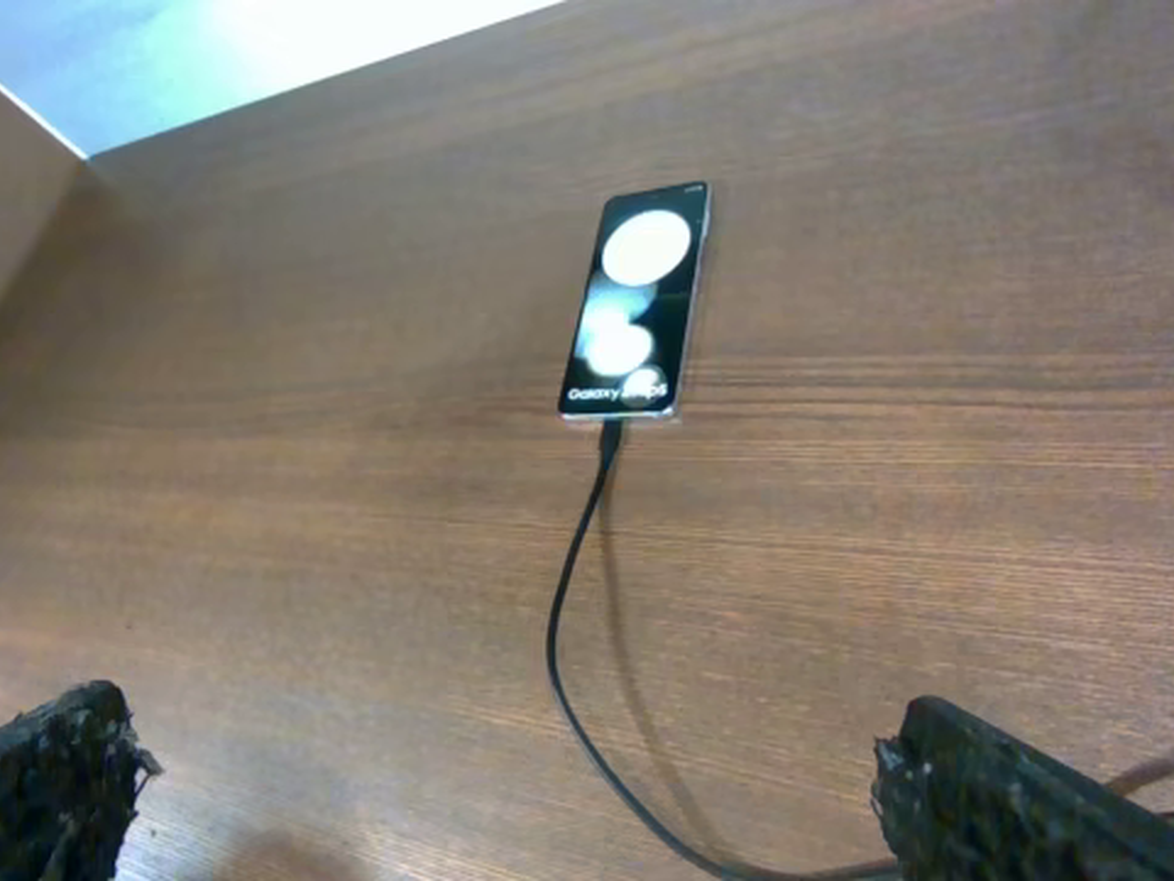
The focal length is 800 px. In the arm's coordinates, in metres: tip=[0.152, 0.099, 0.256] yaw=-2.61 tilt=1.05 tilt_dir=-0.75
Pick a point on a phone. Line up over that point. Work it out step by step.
Phone: pixel (637, 307)
Going straight down, the gripper lands at: (842, 863)
Gap right in the image: about -0.059 m
Gap up in the image: about 0.297 m
Image right, in the arm's axes = (cos(yaw), sin(yaw)) = (cos(-2.61), sin(-2.61)) = (-0.862, -0.507)
Image up, in the arm's axes = (-sin(yaw), cos(yaw)) = (0.507, -0.862)
Move = gap right * image right + gap up * image up = -0.059 * (-0.862, -0.507) + 0.297 * (0.507, -0.862) = (0.201, -0.226) m
New position = tip + move = (0.152, 0.099) + (0.201, -0.226) = (0.353, -0.127) m
Distance to move = sqrt(0.201^2 + (-0.226)^2) = 0.302 m
Lined up before the move (within 0.02 m)? 0.302 >= 0.02, so no
